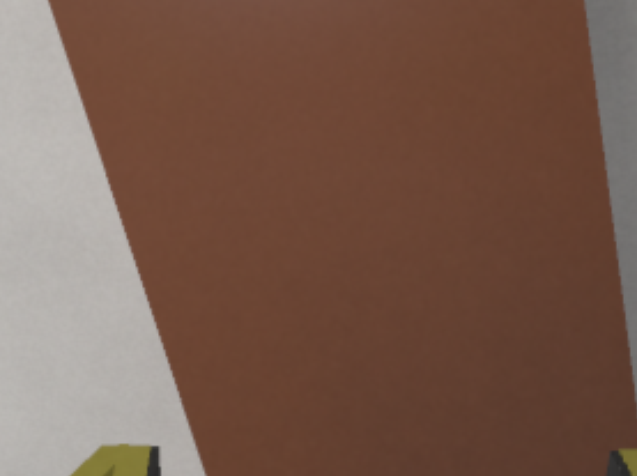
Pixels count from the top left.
deeper of point (93, 426) and the block at pixel (352, 134) ... point (93, 426)
point (617, 221) distance to camera ... 15 cm
depth at point (127, 196) ... 12 cm
point (541, 277) camera depth ... 12 cm
